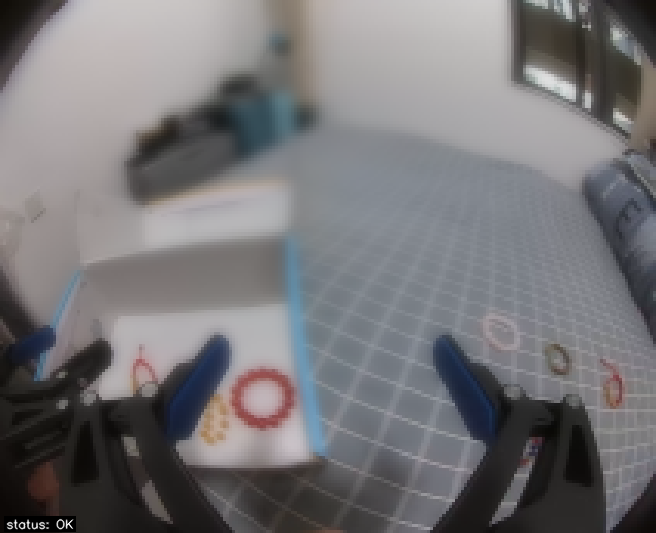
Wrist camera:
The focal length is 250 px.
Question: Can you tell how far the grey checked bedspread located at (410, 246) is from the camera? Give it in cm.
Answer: approx. 48.1 centimeters

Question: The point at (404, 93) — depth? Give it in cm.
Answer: approx. 93.1 centimeters

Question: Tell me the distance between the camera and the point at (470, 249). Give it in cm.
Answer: approx. 48.5 centimeters

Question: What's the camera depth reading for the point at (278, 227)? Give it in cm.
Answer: approx. 49.7 centimeters

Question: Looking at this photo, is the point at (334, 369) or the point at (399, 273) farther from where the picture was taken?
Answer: the point at (399, 273)

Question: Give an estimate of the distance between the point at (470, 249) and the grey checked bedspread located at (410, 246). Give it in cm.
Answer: approx. 14.1 centimeters

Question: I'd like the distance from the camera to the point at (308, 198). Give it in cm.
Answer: approx. 65.1 centimeters

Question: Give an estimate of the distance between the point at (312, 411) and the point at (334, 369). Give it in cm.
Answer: approx. 14.1 centimeters

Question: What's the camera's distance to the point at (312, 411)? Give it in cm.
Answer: approx. 14.4 centimeters

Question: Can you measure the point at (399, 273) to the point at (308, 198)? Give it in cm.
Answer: approx. 35.5 centimeters

